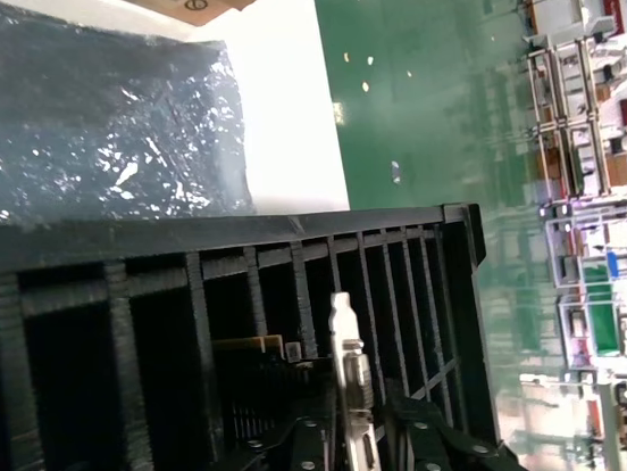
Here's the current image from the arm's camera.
From where this photo was taken, how far away is the spot at pixel [576, 365] in metres?
5.78 meters

From the camera's viewpoint, is the spot at pixel [60, 154] closer in than the spot at pixel [117, 8]? Yes or no?
Yes

Find out if the spot at pixel [451, 308] is farther than 0.63 meters from the camera
Yes or no?
No

Depth of the spot at pixel [394, 0] from the viewer in metres?
2.66 meters

